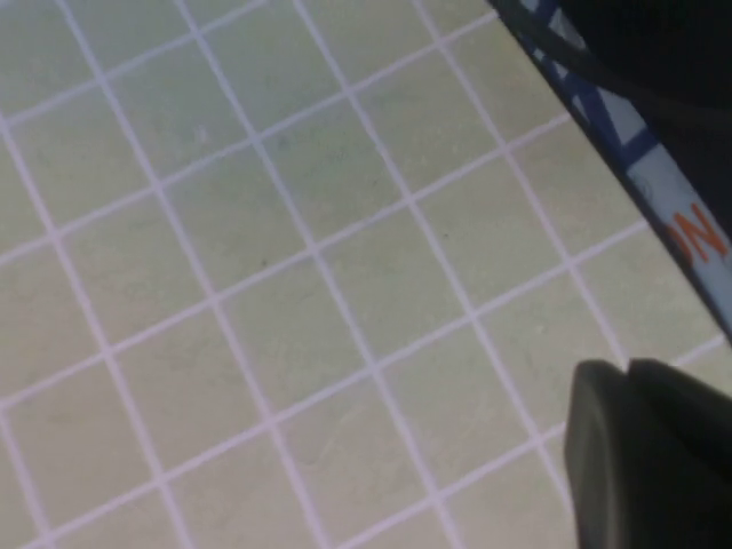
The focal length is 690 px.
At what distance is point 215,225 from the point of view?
26.4 cm

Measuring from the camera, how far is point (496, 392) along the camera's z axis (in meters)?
0.254

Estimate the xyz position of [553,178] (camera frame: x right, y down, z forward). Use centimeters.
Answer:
(7.3, -4.3, 26.9)

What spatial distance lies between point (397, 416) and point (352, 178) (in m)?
0.093

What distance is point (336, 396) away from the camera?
25.2cm

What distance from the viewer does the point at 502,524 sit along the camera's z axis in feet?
0.803

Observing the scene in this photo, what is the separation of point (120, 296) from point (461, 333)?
0.127 meters

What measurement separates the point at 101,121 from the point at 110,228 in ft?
0.144

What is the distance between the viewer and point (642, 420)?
90 millimetres

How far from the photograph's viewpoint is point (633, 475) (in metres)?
0.074

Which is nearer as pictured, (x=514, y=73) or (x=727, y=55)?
(x=727, y=55)

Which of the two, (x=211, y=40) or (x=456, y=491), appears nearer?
(x=456, y=491)

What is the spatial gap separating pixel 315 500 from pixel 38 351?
113mm

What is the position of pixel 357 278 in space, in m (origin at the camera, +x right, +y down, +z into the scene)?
(-0.002, -0.004, 0.261)

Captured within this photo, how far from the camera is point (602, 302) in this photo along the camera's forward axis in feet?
0.855

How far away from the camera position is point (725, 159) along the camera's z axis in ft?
0.763
